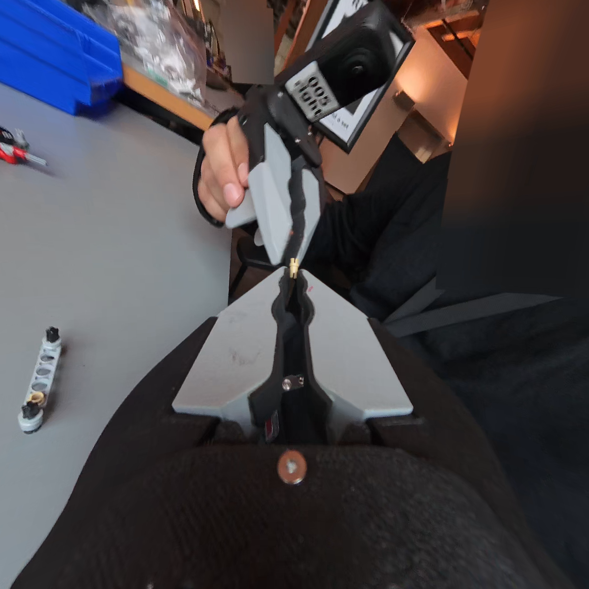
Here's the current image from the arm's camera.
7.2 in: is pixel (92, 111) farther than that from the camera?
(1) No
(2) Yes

2

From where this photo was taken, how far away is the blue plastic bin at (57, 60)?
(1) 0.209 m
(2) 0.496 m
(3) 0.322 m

3

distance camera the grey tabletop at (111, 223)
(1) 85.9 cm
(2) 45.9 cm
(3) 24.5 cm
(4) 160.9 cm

3

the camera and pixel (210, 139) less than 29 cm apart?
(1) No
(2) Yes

2

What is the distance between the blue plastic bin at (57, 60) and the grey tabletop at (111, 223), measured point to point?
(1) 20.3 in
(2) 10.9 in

2

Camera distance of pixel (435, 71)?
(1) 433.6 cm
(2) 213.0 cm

1

